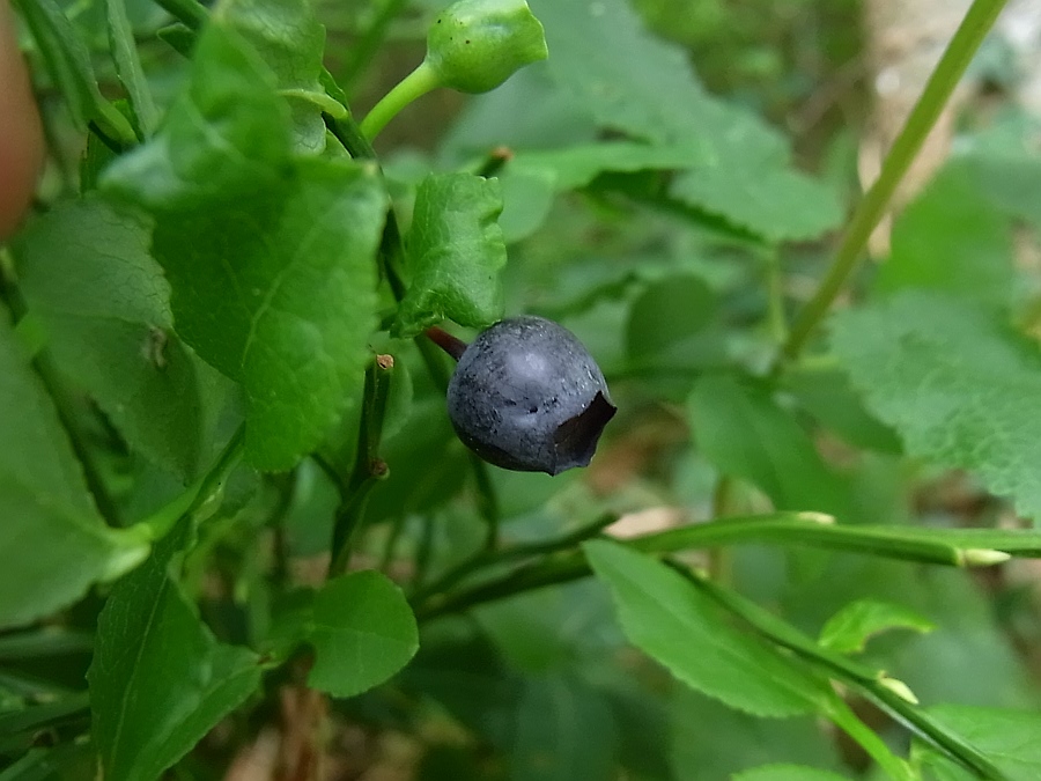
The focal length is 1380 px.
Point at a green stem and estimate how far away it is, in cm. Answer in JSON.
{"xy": [754, 531], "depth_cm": 8.4}
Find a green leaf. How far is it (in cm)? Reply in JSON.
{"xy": [261, 249], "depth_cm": 5.8}
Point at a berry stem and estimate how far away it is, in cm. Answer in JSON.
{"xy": [399, 98], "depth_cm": 7.0}
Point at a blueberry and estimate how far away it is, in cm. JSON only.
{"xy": [529, 397], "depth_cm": 6.5}
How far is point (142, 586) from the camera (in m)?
0.067
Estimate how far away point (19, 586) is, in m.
0.055
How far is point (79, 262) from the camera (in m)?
0.062
